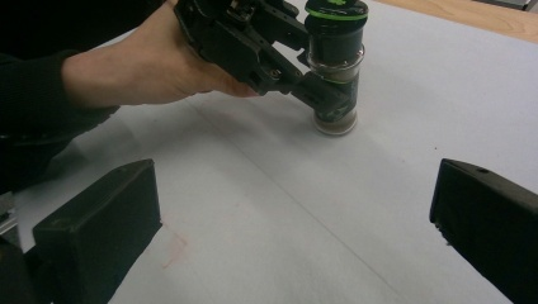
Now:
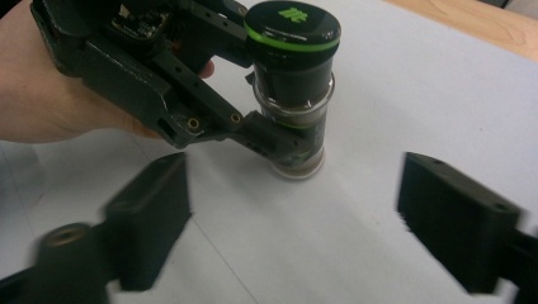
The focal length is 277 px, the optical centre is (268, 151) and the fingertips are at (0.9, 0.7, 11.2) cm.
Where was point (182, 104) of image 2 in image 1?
[266, 61]
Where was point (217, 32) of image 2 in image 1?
[280, 22]
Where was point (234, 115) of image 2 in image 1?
[297, 72]
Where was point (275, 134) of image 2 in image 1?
[324, 86]
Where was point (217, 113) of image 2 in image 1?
[287, 70]
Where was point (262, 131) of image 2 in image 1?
[315, 84]
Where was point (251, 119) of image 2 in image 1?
[308, 75]
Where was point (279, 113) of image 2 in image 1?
[327, 70]
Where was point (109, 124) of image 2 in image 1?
[209, 85]
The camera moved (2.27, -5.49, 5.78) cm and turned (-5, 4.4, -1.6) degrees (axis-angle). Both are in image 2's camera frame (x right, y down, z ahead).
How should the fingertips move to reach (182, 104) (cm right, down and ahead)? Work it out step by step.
Match in image 1: (266, 61)
Lens distortion: small
With the camera's turn undone = (266, 61) rotated by (5, -4.4, 1.6) degrees = (247, 33)
Disparity in y = 33 - 104 = -71 px
Pixels from centre = 33 - 151 = -118 px
Depth = (focal length × move down - pixels from centre × move ahead) / disparity = (277 × (-5.49) - (-118) × 5.78) / (-71) = (-1520.73 - (-682.04)) / (-71) = -838.69 / (-71) = 11.8 cm
Right of the camera = (x - centre x) × depth / focal length = (182 - 268) × 11.8 / 277 = -3.7 cm
Down from the camera = (y - centre y) × depth / focal length = (104 - 151) × 11.8 / 277 = -2.0 cm
From the fingertips = (right, down, depth) - fingertips = (-3.7, -2.0, 11.8) - (0.9, 0.7, 11.2) = (-4.6, -2.7, 0.6) cm
Between the fingers? no
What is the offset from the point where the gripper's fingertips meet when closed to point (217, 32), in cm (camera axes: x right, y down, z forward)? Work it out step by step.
Match in image 1: (280, 22)
Lens distortion: small
With the camera's turn undone = (280, 22) rotated by (5, -4.4, 1.6) degrees = (263, -9)
Disparity in x = 263 - 217 = 46 px
Pixels from centre = 263 - 268 = -5 px
Depth = (focal length × move right - pixels from centre × move ahead) / disparity = (277 × 2.27 - (-5) × 5.78) / 46 = (628.79 - (-28.9)) / 46 = 657.69 / 46 = 14.3 cm
Right of the camera = (x - centre x) × depth / focal length = (217 - 268) × 14.3 / 277 = -2.6 cm
Down from the camera = (y - centre y) × depth / focal length = (32 - 151) × 14.3 / 277 = -6.1 cm
From the fingertips = (right, down, depth) - fingertips = (-2.6, -6.1, 14.3) - (0.9, 0.7, 11.2) = (-3.5, -6.8, 3.1) cm
Between the fingers? no
